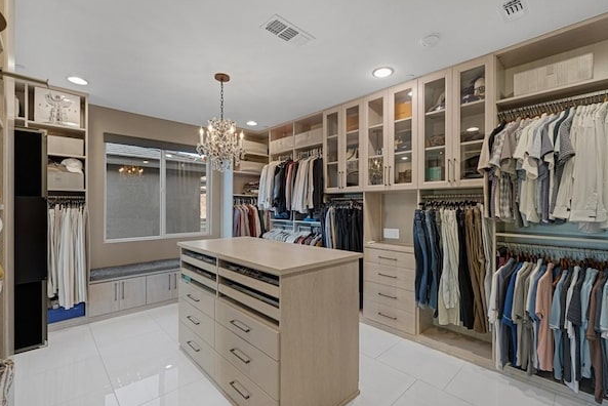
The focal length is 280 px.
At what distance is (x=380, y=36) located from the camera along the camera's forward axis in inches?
85.3

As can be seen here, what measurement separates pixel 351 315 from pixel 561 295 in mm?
1455

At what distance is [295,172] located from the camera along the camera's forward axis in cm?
413

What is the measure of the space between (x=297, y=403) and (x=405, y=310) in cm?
169

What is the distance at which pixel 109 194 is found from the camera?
4054 mm

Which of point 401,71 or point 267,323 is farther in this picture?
point 401,71

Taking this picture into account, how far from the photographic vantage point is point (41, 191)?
1.87 meters

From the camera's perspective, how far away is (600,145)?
5.97ft

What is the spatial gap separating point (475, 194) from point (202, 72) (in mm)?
2909

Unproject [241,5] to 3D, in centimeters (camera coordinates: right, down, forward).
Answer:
(-40, -128, 186)

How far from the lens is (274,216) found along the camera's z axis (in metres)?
4.85

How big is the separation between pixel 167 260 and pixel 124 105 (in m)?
2.22

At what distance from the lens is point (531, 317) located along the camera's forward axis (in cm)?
203

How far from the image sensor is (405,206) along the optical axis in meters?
3.39

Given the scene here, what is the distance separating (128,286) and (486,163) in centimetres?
411

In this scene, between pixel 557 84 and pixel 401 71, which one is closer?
pixel 557 84

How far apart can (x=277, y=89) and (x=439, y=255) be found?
2432 mm

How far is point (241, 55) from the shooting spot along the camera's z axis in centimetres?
245

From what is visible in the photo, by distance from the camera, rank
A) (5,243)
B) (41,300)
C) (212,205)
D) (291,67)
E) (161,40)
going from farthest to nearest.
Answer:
(212,205) → (291,67) → (161,40) → (41,300) → (5,243)

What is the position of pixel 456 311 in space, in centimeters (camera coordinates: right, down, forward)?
(142, 100, 258)

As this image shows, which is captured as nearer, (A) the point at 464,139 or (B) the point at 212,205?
(A) the point at 464,139

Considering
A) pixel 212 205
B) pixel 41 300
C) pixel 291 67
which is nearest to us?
pixel 41 300

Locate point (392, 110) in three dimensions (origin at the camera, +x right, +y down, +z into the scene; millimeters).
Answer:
(971, -1015, 3101)
